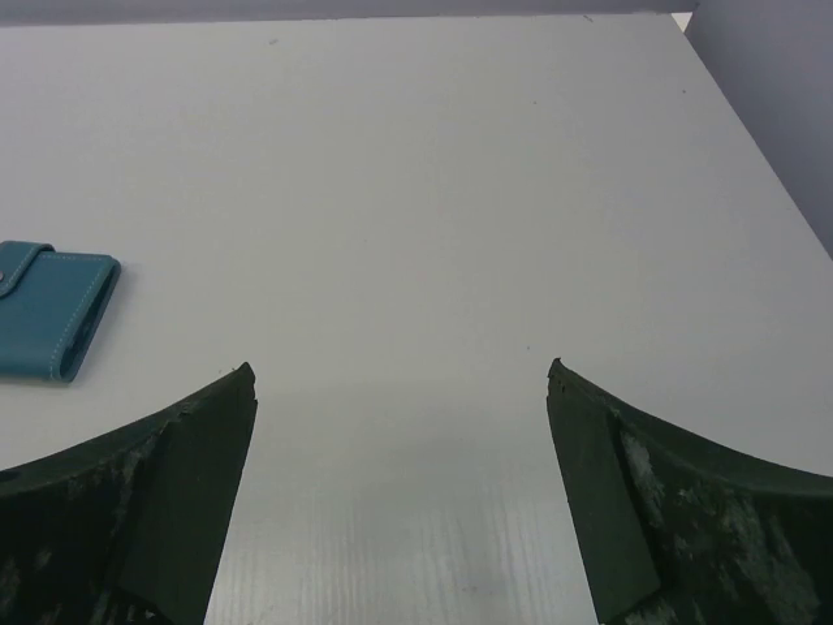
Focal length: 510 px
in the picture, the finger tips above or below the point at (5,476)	above
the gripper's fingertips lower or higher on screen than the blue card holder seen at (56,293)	lower
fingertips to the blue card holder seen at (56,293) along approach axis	9.9 cm
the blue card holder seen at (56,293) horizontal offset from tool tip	18.3 cm to the left
